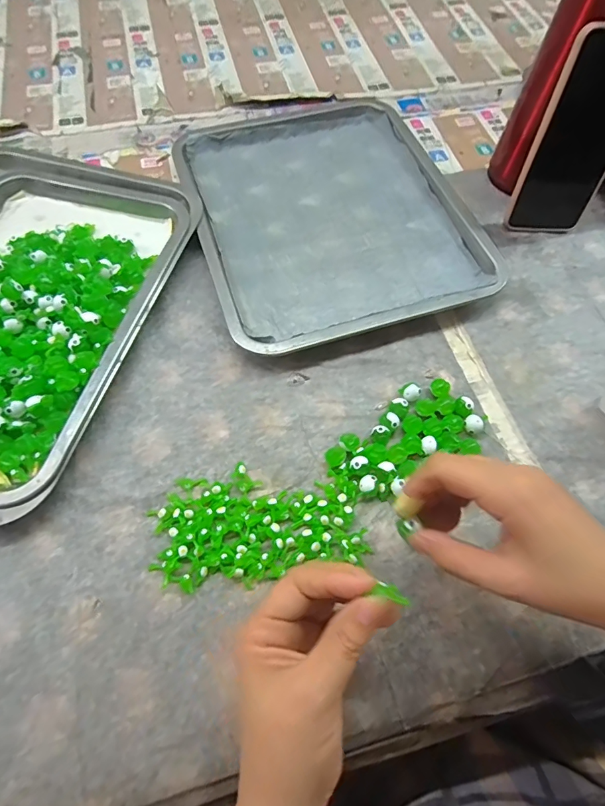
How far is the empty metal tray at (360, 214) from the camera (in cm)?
44.1
